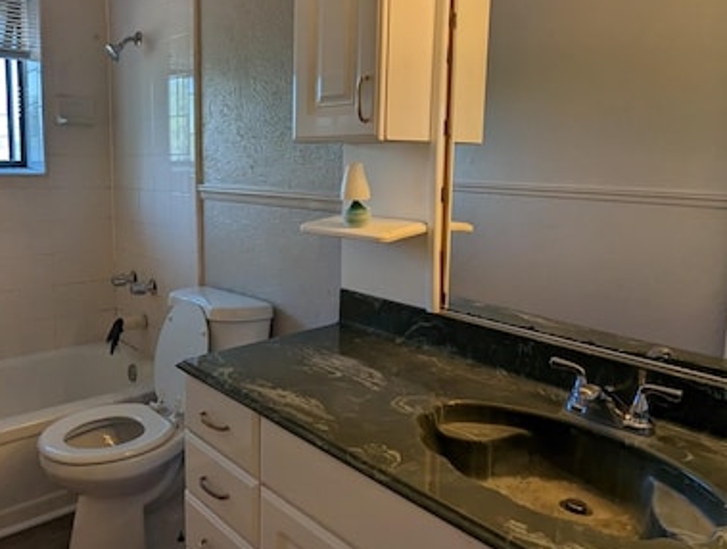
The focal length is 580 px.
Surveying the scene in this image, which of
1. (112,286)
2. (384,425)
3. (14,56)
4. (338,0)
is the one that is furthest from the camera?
(112,286)

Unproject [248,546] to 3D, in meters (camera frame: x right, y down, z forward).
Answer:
(-0.25, 0.58, 1.27)

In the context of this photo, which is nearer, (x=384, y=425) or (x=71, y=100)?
(x=384, y=425)

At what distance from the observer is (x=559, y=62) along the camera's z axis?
1288 mm

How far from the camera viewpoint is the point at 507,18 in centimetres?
134

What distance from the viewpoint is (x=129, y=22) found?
2413mm

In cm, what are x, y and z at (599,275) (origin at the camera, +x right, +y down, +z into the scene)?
(48, 0, 128)

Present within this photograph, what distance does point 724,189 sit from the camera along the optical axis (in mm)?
1099

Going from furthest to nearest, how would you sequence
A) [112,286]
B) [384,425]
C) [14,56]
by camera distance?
[112,286] → [14,56] → [384,425]

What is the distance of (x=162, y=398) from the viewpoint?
6.99 ft

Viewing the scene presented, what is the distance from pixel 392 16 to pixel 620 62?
47 cm

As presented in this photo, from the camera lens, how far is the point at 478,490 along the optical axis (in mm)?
929

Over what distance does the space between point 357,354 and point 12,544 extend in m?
1.50

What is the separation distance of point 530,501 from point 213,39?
67.9 inches

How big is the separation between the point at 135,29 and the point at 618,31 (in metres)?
2.03

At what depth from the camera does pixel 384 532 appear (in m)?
0.98

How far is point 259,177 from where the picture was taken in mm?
1904

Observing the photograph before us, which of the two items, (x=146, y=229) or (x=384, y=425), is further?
(x=146, y=229)

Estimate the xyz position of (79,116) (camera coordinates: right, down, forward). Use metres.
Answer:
(-1.34, -0.74, 2.52)

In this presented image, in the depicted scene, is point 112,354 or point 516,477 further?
point 112,354

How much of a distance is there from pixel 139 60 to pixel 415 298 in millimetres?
1732

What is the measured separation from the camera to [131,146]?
8.34 ft

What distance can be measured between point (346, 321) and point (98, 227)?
5.38 feet
